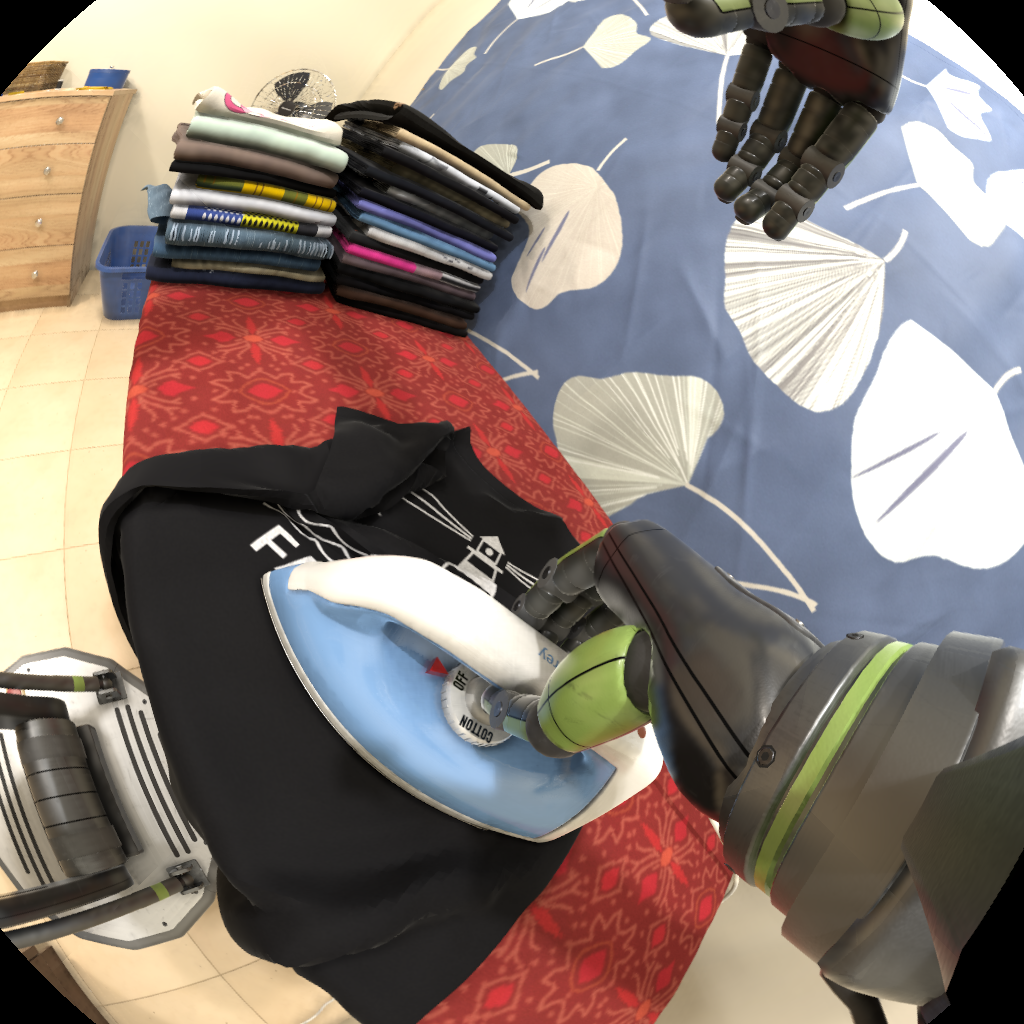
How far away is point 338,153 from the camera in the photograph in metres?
0.337

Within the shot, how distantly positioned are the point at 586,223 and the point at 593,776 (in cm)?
78.4

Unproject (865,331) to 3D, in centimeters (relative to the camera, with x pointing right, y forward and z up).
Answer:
(47.8, 34.6, 24.4)

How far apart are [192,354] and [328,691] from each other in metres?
0.355

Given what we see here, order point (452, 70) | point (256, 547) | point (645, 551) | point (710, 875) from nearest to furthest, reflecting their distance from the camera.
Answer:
point (645, 551) < point (256, 547) < point (710, 875) < point (452, 70)

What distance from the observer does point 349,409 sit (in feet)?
1.237

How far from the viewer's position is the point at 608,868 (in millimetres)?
222

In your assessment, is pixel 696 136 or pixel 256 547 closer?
pixel 256 547

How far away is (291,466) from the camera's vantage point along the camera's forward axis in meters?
0.264

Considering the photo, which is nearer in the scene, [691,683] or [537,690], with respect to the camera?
[691,683]

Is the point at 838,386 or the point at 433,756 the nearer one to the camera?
the point at 433,756

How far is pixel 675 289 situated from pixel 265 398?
1.884 ft

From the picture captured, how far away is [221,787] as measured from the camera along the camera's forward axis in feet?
0.430

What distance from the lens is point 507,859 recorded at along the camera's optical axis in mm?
185

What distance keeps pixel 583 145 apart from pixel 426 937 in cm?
107.8

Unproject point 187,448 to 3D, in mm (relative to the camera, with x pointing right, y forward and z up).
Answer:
(-256, 238, 50)

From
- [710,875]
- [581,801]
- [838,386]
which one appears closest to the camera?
[581,801]

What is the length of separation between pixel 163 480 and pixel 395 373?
0.344 metres

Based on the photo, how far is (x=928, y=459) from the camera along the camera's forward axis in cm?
31.4

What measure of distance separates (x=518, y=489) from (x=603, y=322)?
0.347 metres

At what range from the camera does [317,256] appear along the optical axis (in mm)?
432

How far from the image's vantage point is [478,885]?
0.160m

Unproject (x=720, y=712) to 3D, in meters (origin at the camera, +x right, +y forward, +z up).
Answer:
(0.039, 0.061, -0.038)
